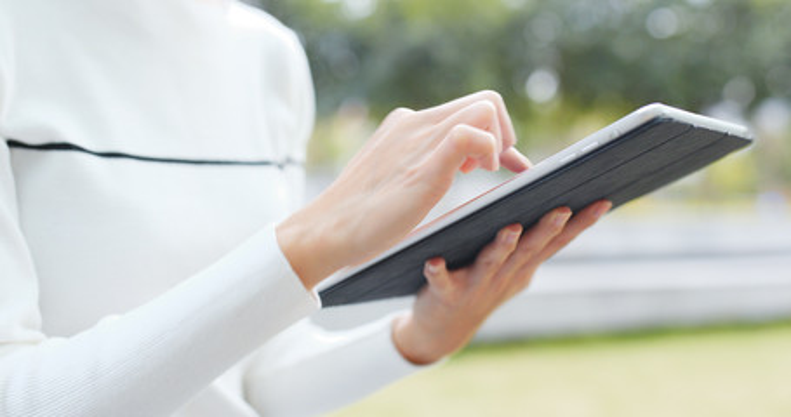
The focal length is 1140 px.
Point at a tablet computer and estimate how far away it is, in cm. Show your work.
Pixel: (548, 188)
Endpoints: (319, 296), (739, 125)
Apparent span = sqrt((739 - 319)^2 + (296 - 125)^2) = 453 px
Physical span: about 24.0 cm
Distance from the camera = focal length * physical span / apparent span = 1140 * 24.0 / 453 = 60.4 cm
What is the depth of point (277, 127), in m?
0.806
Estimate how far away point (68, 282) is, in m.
0.627
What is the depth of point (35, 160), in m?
0.615
